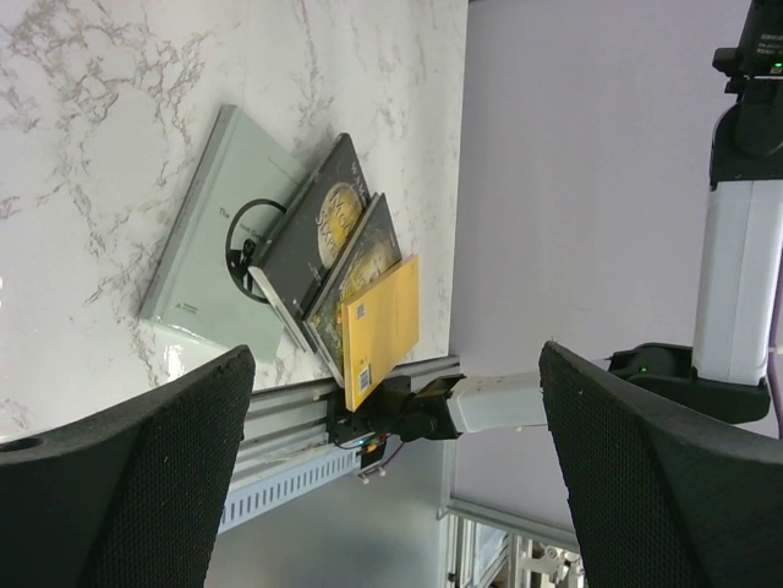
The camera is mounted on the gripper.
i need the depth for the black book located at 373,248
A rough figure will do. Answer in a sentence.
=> The estimated depth of the black book located at 373,248 from the camera is 63 cm.
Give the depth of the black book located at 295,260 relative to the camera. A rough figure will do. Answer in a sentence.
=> The camera is separated from the black book located at 295,260 by 50 cm.
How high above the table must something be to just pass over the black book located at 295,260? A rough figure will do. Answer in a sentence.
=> The top of the black book located at 295,260 is 5 cm above the table.
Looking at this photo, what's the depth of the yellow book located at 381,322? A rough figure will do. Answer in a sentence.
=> From the viewpoint of this photo, the yellow book located at 381,322 is 65 cm away.
